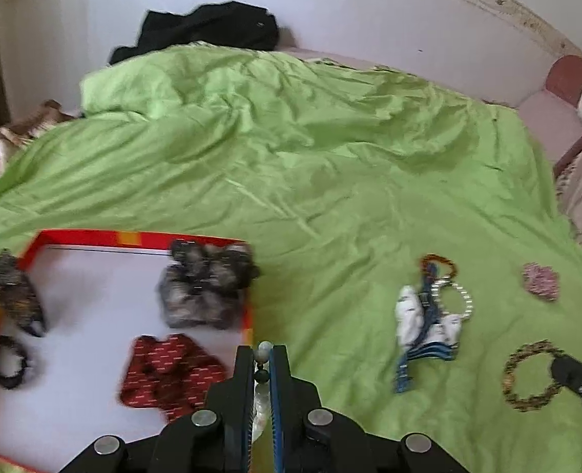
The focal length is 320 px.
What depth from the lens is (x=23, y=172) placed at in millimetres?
407

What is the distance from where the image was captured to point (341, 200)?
0.499 m

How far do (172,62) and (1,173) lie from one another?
39.9 centimetres

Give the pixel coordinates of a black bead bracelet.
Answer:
[8,362]

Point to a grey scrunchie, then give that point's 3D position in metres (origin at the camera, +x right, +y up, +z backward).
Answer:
(203, 285), at (-0.076, -0.042, -0.264)

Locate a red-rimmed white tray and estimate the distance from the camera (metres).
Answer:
(85,299), 0.269 metres

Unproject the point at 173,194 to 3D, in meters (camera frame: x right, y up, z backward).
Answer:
(-0.172, 0.064, -0.443)

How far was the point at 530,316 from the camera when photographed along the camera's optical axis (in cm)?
36.7

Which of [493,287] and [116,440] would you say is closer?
[116,440]

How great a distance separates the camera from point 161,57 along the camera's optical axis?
54.7cm

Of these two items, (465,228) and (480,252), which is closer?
(480,252)

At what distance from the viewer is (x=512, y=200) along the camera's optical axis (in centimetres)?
53.1

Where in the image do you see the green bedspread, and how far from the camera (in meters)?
(315, 162), 0.547 meters

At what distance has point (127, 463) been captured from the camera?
5.6 cm

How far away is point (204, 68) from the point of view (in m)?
0.583

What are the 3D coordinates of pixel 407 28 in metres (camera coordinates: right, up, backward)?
(0.343, 0.601, -0.716)

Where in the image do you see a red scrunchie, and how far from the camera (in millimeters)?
(168, 377), 208 millimeters

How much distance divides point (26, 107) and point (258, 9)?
90.8 centimetres

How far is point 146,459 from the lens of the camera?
0.058 metres

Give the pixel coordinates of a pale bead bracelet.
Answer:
[263, 352]

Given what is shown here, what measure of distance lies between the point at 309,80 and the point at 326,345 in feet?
1.636

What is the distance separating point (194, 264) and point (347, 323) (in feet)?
0.543

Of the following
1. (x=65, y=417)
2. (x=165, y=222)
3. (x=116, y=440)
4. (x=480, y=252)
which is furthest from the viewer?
(x=480, y=252)
